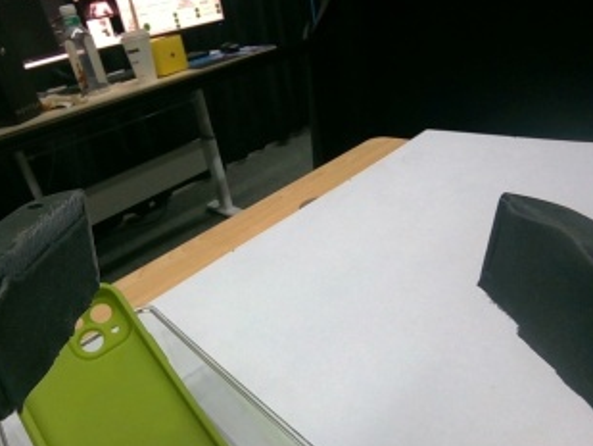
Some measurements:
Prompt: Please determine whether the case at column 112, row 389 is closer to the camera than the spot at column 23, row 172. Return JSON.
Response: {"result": true}

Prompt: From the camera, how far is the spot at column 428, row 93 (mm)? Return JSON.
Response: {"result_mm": 1246}

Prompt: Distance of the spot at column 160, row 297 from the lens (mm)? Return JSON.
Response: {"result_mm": 390}

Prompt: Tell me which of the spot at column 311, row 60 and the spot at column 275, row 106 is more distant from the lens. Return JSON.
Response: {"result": "spot at column 275, row 106"}

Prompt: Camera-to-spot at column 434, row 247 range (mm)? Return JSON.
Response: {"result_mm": 400}

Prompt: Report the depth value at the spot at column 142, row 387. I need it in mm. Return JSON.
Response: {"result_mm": 226}

